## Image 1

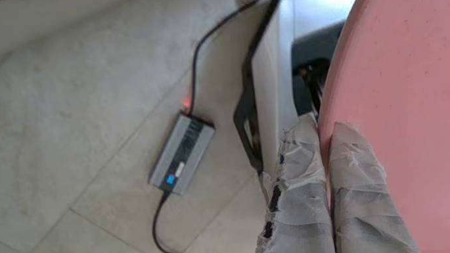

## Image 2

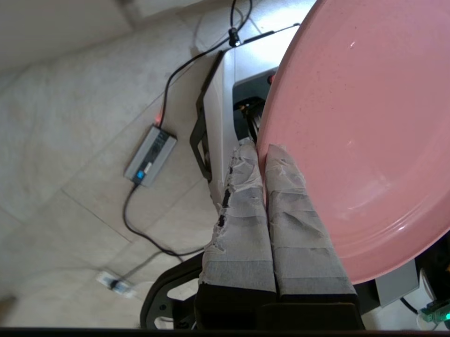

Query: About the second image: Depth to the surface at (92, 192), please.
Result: about 112 cm
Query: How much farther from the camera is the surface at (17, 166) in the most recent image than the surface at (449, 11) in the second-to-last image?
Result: 91 cm
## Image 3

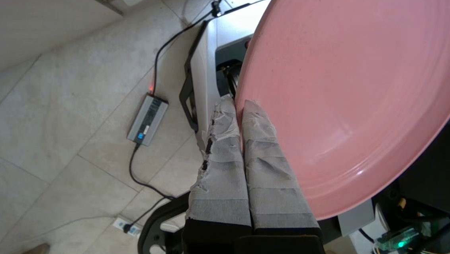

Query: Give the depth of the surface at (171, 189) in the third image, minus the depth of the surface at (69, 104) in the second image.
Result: 26 cm
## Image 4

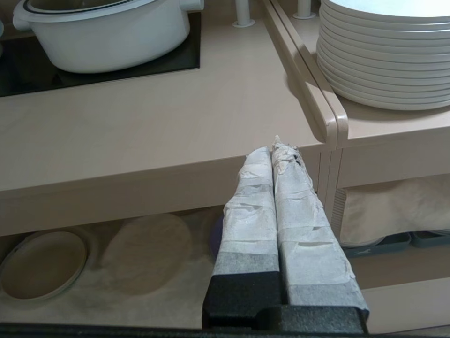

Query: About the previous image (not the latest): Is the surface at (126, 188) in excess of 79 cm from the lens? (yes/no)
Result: yes
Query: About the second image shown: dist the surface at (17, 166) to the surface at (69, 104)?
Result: about 28 cm
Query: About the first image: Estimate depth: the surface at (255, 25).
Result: about 113 cm
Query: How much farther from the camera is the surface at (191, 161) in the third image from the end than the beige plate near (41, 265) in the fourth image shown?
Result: 36 cm
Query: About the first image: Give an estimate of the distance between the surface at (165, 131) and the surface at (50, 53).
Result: about 32 cm
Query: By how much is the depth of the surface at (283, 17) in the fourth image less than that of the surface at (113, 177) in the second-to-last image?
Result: 53 cm
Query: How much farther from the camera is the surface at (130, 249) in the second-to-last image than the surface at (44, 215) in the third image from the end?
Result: 21 cm
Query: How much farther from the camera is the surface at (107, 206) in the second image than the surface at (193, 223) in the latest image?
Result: 34 cm
